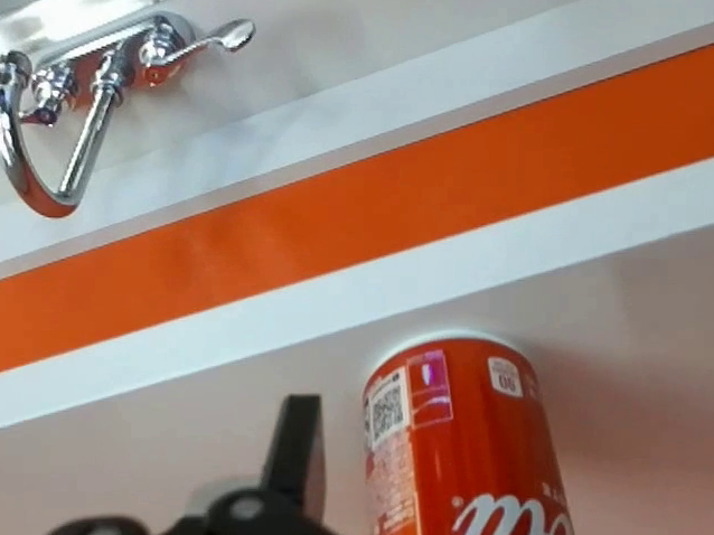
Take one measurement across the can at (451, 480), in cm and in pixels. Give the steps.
Real size: about 5.5 cm
Endpoints: (370, 499), (556, 457)
Size in the image = sqrt((556 - 370)^2 + (499 - 457)^2) = 191 px
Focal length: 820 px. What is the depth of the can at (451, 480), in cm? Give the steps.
Depth = focal length * real size / size in the image = 820 * 5.5 / 191 = 23.6 cm
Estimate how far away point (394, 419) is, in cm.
23.7
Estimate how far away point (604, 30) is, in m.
0.654
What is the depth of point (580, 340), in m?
0.256
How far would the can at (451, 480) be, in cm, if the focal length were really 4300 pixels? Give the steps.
Depth = focal length * real size / size in the image = 4300 * 5.5 / 191 = 123.8 cm
